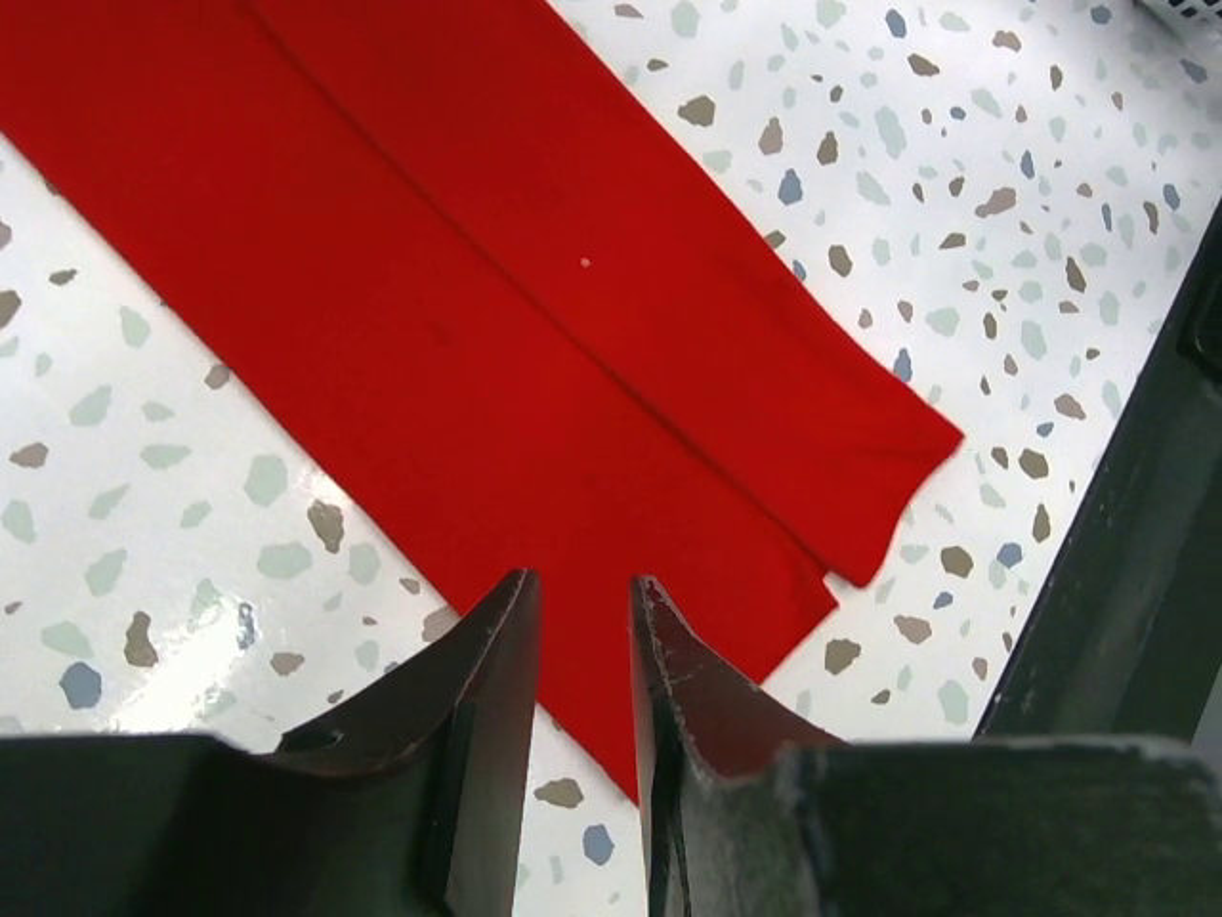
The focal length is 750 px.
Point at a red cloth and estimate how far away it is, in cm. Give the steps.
Location: (417, 218)
Edge pixels: (290, 432), (636, 106)
Size in pixels = √((636 - 290)² + (432 - 106)²) = 475 px
Physical size ≈ 20.6 cm
Distance = focal length · physical size / size in pixels = 750 · 20.6 / 475 = 32.5 cm
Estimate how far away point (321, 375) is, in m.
0.284
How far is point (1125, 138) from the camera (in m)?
0.426
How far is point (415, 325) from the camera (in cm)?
29.6
